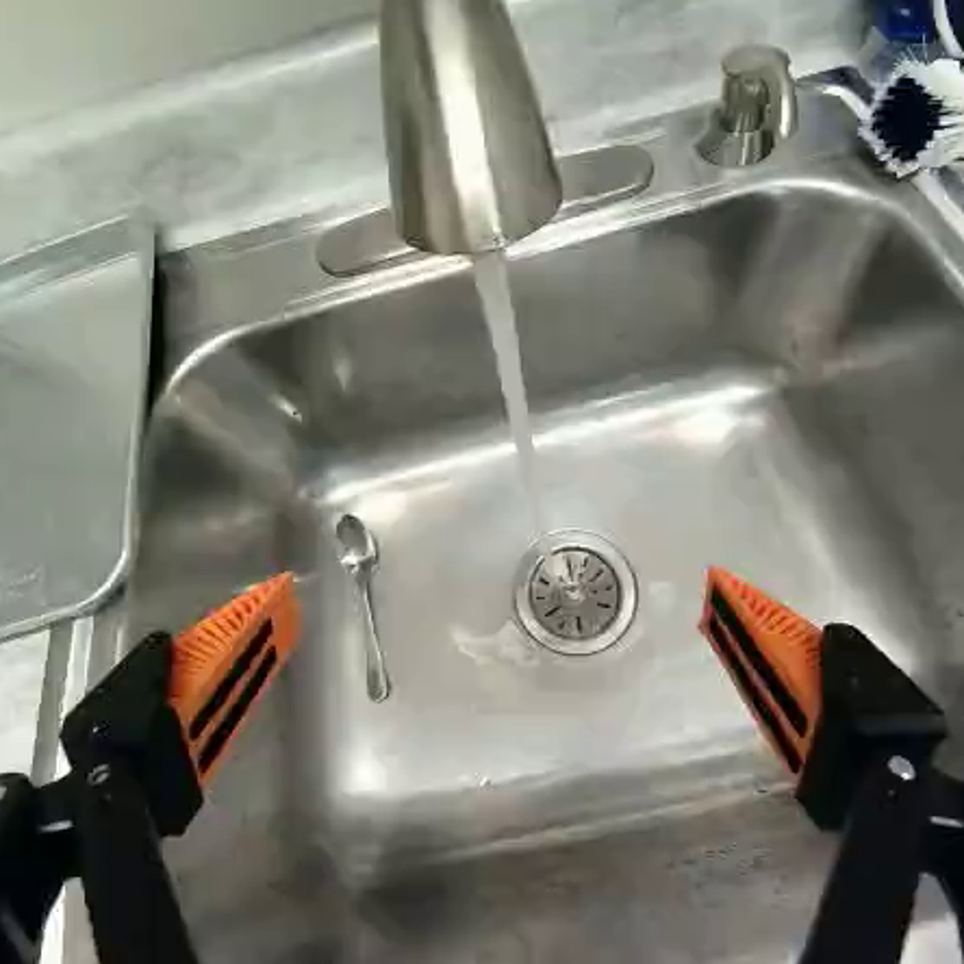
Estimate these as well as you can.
Operator: the depth at the faucet at (472, 172)?
Options: 30 centimetres | 14 centimetres | 131 centimetres | 62 centimetres
Robot: 14 centimetres
Operator: Which is the far one, the round drain at (574, 611) or the white brush at (926, 122)?
Options: the white brush | the round drain
Robot: the round drain
Operator: Before I pick it up, is the round drain at (574, 611) wider than 20 centimetres?
Options: No | Yes
Robot: No
Operator: Looking at this photo, what's the depth of the spoon at (357, 541)?
Options: 51 centimetres | 497 centimetres | 108 centimetres | 232 centimetres
Robot: 51 centimetres
